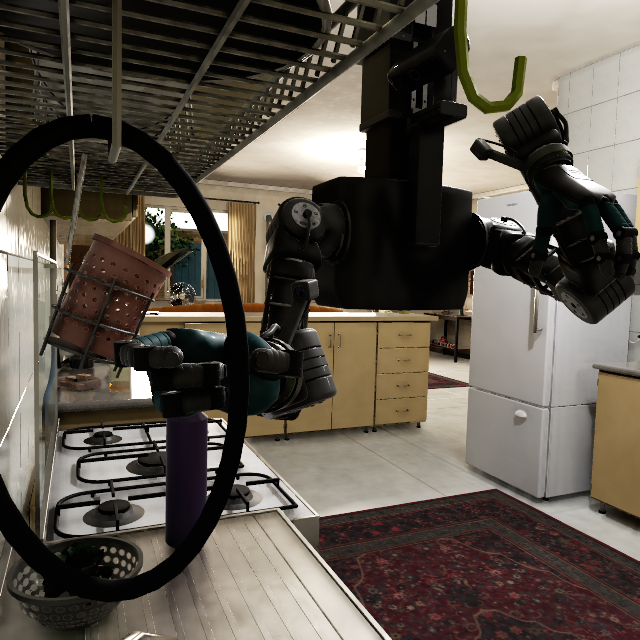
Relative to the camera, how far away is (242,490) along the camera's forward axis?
1.276m

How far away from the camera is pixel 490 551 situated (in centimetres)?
266.6

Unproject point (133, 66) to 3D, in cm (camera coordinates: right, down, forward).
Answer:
(-14.6, -19.8, 43.3)

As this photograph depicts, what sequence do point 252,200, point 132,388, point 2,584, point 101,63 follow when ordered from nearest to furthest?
point 101,63, point 2,584, point 132,388, point 252,200

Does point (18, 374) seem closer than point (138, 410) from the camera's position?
Yes

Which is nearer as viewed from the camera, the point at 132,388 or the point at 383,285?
the point at 383,285

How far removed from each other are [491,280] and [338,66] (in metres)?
3.407

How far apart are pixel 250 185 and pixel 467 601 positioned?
7574 mm

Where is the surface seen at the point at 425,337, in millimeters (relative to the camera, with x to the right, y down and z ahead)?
(918, 152, 4816)

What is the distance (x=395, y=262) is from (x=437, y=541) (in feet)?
6.825

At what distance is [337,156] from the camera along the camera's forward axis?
22.222 feet

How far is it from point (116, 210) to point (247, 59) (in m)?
1.603

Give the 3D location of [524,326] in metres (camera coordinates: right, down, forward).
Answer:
(1.236, 0.039, 3.347)

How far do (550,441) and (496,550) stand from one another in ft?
2.840

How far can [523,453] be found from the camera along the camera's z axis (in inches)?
132.19

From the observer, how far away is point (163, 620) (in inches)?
30.07

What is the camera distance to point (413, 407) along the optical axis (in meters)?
4.822

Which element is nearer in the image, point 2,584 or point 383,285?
point 2,584

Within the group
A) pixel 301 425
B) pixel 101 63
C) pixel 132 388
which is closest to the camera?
pixel 101 63

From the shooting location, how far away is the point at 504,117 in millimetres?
777

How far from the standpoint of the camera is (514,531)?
2890mm

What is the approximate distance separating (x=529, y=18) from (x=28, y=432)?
10.778ft

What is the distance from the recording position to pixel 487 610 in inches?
85.91
